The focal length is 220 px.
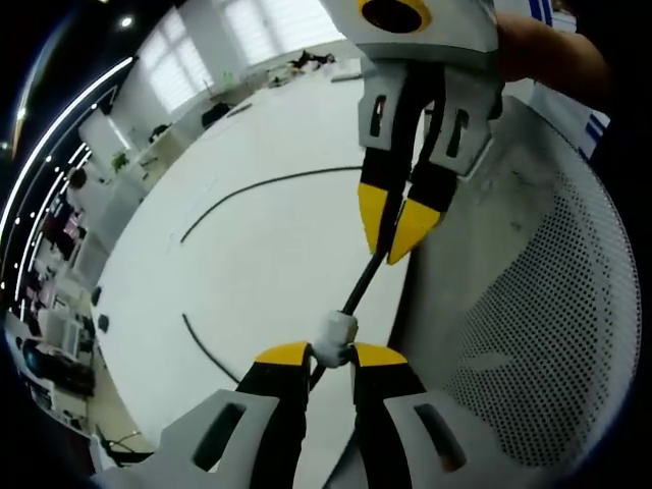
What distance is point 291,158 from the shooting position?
1.645 ft

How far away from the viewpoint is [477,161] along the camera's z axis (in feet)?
0.261

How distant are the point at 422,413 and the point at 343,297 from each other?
0.768ft

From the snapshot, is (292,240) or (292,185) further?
(292,185)

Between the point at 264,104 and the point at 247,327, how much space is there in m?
1.094

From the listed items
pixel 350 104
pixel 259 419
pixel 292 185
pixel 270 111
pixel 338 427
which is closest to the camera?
pixel 259 419

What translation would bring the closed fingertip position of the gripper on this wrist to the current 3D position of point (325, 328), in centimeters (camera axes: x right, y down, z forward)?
(-0.6, -1.2, 0.2)

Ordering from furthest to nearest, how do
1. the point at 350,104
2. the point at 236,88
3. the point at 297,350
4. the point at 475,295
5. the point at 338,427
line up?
1. the point at 236,88
2. the point at 350,104
3. the point at 475,295
4. the point at 338,427
5. the point at 297,350

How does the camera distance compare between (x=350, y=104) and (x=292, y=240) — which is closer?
(x=292, y=240)

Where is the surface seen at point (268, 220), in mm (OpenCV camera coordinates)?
(-116, -50, 400)

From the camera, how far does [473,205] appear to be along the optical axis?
30.8 cm

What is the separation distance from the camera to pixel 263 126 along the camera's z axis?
699 mm

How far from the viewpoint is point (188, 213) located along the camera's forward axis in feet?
1.680

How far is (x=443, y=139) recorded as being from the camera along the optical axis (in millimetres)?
86

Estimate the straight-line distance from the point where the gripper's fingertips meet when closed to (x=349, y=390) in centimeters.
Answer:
15.1

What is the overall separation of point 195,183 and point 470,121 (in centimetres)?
75.9

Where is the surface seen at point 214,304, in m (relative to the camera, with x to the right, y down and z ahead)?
(-0.200, 0.101, 0.328)

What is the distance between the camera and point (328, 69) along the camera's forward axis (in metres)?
1.022

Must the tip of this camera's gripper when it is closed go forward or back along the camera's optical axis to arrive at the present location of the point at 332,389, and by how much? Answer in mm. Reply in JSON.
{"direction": "forward", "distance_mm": 103}

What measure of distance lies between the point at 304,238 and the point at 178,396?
14.79 inches

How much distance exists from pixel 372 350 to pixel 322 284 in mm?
208

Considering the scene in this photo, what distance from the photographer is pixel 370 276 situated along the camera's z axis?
0.130 meters

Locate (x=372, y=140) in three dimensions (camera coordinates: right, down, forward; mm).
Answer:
(25, -63, 114)

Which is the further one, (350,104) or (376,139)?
(350,104)

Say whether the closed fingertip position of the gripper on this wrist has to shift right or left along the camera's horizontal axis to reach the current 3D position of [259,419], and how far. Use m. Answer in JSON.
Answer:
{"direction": "left", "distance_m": 0.023}

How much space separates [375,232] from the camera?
0.429 ft

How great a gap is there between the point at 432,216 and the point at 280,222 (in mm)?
320
